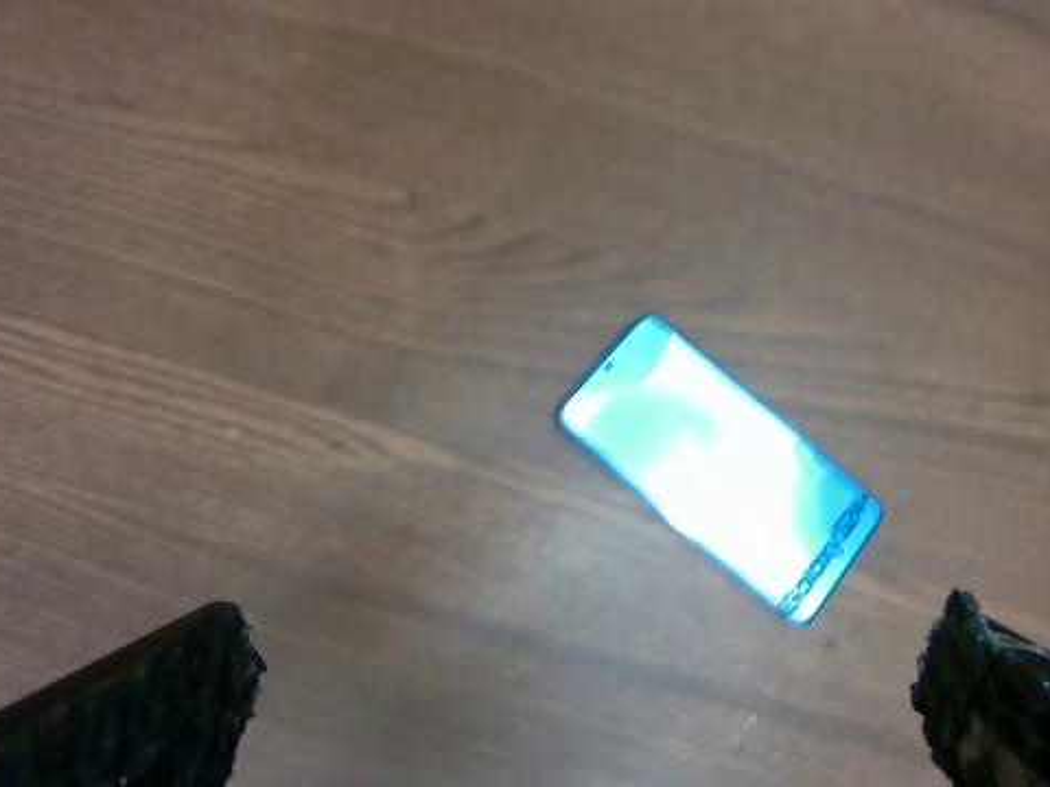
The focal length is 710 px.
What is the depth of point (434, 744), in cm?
30.9
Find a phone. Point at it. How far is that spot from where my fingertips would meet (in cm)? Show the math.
Where the fingertips would meet: at (594, 646), depth ≈ 9.5 cm
Phone: at (742, 484), depth ≈ 34.9 cm
Ahead = object depth - fingertip depth = 34.9 - 9.5 = 25.4 cm
Right of the fingertips ≈ 7.0 cm
Down from the fingertips ≈ 1.0 cm
Total distance = √(ahead² + right² + down²) = √(25.4² + 7.0² + 1.0²) = 26.4 cm
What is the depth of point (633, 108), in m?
0.408
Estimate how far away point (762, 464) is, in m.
0.352
